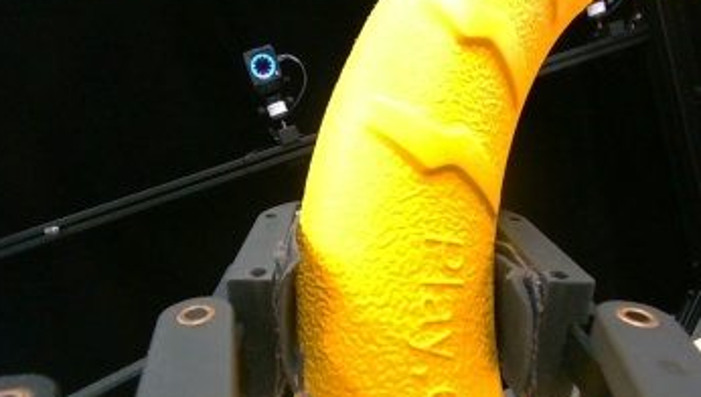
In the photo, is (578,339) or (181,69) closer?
(578,339)

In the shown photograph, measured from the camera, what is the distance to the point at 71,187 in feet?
3.169

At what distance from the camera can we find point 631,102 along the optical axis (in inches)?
47.57

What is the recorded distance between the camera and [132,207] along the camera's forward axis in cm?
97.1

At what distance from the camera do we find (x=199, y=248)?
3.395ft

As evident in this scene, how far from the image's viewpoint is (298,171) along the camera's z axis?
1.061 meters

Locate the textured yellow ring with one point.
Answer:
(410, 276)

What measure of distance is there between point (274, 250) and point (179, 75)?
1.028 metres

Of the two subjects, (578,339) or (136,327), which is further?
(136,327)

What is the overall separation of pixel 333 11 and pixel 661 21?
813 millimetres

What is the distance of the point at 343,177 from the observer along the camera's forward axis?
0.079 meters

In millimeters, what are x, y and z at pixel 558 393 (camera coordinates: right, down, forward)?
(37, 34, 76)

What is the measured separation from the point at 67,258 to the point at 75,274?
4.1cm

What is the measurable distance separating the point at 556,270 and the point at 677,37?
1357mm

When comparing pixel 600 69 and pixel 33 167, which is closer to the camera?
pixel 33 167

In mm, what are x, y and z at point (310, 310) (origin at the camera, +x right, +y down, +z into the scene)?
(-7, 21, 81)

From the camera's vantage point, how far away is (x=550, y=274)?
0.242 feet

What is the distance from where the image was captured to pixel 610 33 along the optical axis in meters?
1.146
